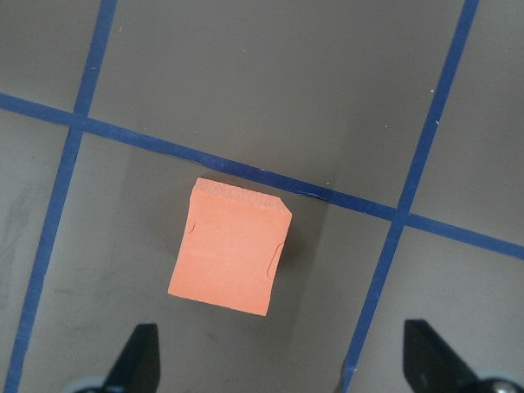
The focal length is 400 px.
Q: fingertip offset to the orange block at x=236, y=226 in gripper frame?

You'd move 0.8 inches left, 1.1 inches up and 2.6 inches forward.

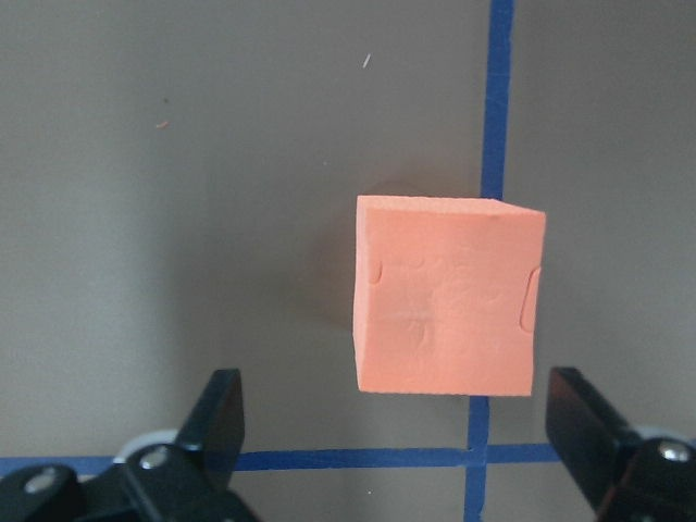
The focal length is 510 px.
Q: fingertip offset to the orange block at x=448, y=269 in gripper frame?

You'd move 0.7 inches right, 1.3 inches up and 0.4 inches forward.

